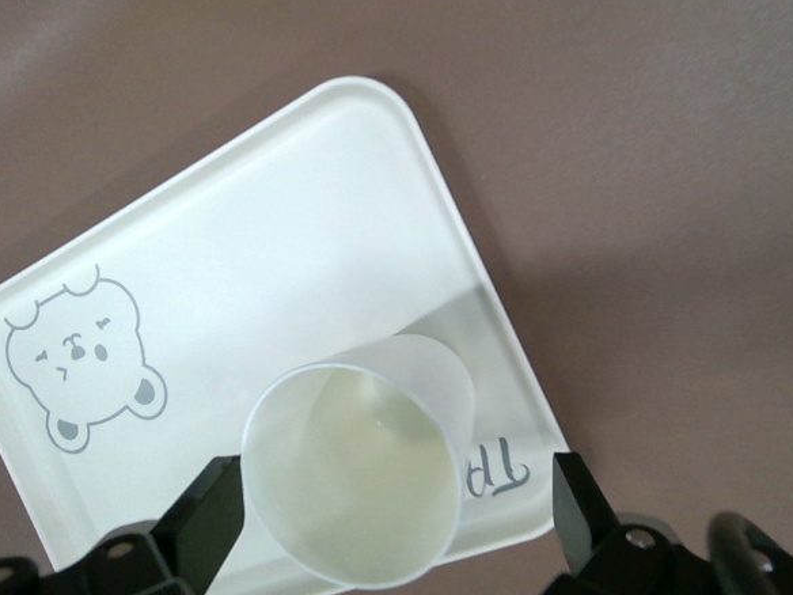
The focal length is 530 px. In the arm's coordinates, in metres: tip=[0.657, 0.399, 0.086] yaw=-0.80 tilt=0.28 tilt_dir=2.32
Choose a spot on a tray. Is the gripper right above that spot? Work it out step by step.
Tray: at (312, 241)
Where the gripper would land: (455, 382)
Offset right in the image ≈ -0.068 m
Offset up in the image ≈ 0.065 m
Image right, in the arm's axes = (cos(yaw), sin(yaw)) = (cos(-0.80), sin(-0.80)) = (0.697, -0.717)
Image up, in the arm's axes = (-sin(yaw), cos(yaw)) = (0.717, 0.697)
Move = offset right × image right + offset up × image up = -0.068 × (0.697, -0.717) + 0.065 × (0.717, 0.697) = (-0.001, 0.094) m
Goal = tip + move = (0.657, 0.399) + (-0.001, 0.094) = (0.656, 0.493) m
Distance to move = √((-0.001)² + 0.094²) = 0.094 m
Lined up (within 0.02 m)? 0.094 ≥ 0.02, so no
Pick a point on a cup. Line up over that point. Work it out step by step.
Cup: at (357, 438)
Where the gripper would land: (455, 382)
Offset right in the image ≈ -0.040 m
Offset up in the image ≈ -0.021 m
Image right, in the arm's axes = (cos(yaw), sin(yaw)) = (cos(-0.80), sin(-0.80)) = (0.697, -0.717)
Image up, in the arm's axes = (-sin(yaw), cos(yaw)) = (0.717, 0.697)
Move = offset right × image right + offset up × image up = -0.040 × (0.697, -0.717) + (-0.021) × (0.717, 0.697) = (-0.043, 0.014) m
Goal = tip + move = (0.657, 0.399) + (-0.043, 0.014) = (0.614, 0.413) m
Distance to move = √((-0.043)² + 0.014²) = 0.045 m
Lined up before the move (within 0.02 m)? 0.045 ≥ 0.02, so no
